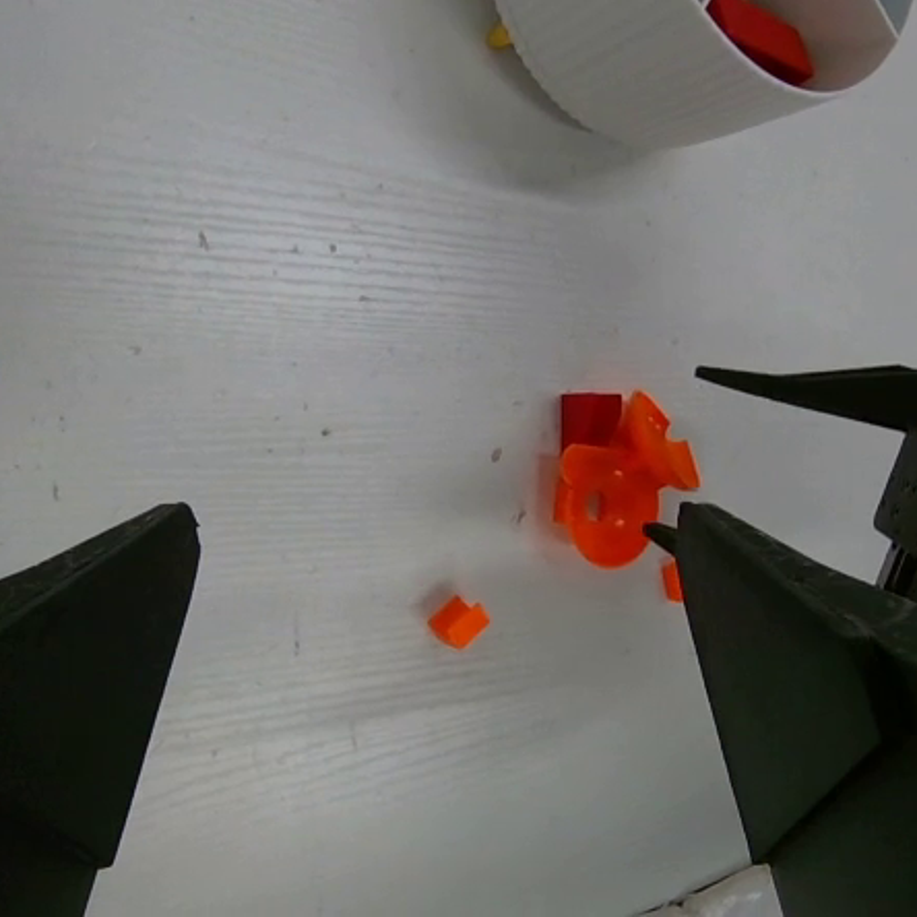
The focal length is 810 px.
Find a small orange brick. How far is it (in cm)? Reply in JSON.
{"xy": [459, 622], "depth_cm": 29.0}
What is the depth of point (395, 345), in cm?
28.9
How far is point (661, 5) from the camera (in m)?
0.238
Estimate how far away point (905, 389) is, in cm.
23.6
